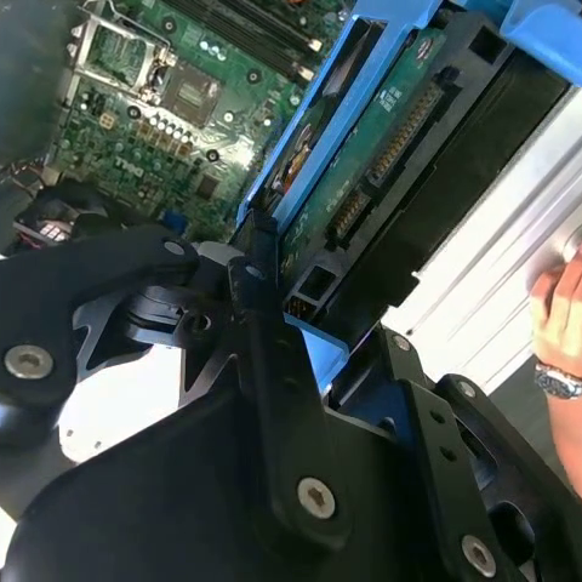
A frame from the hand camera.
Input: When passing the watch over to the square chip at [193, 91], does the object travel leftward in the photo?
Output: Yes.
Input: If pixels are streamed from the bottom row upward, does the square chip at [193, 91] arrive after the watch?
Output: Yes.
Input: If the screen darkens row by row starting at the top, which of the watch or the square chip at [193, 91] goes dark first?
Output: The square chip.
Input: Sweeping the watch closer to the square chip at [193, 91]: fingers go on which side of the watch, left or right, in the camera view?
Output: Right.
